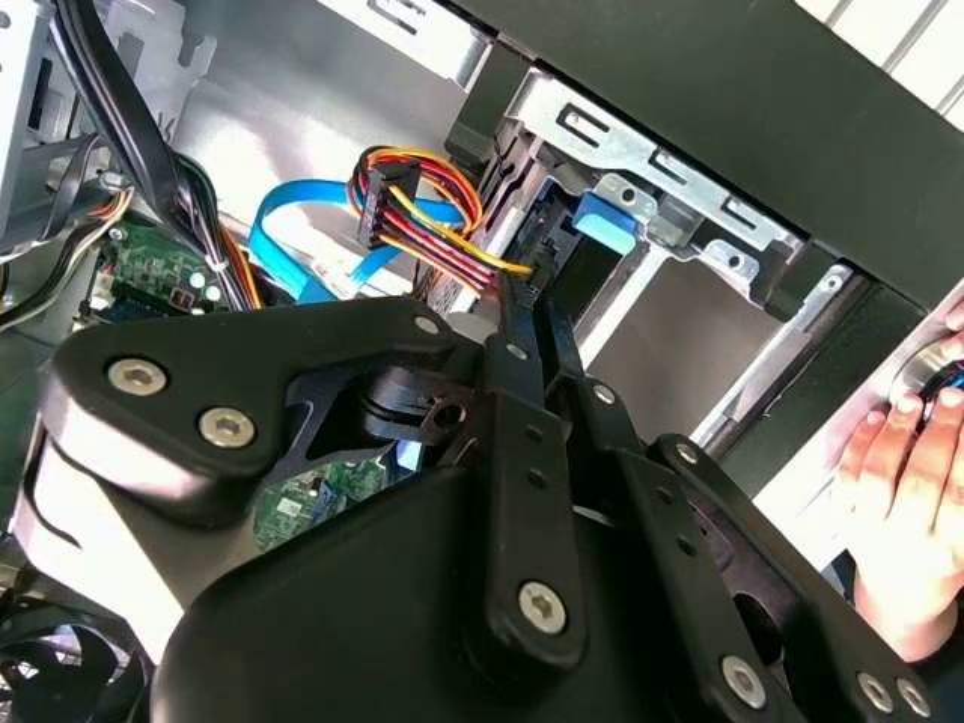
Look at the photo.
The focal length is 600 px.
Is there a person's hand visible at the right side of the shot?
Yes, there is.
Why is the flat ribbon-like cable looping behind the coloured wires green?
It isn't green, that flat cable is bright blue.
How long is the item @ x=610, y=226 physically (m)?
I'd put the item @ x=610, y=226 at 0.017 m.
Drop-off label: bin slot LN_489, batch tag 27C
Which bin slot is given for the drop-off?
LN_489
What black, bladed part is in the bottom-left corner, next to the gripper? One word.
Fan
